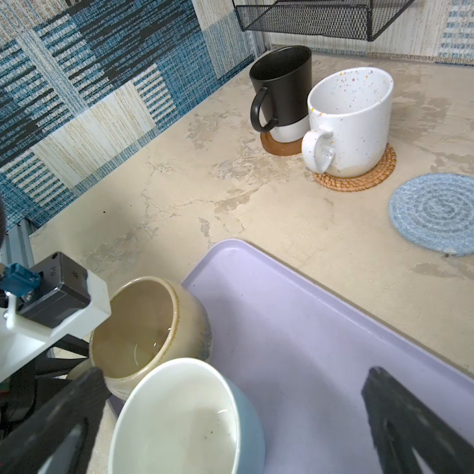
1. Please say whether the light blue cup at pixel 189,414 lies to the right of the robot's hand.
No
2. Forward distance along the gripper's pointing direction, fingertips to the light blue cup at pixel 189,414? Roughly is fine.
About 7 centimeters
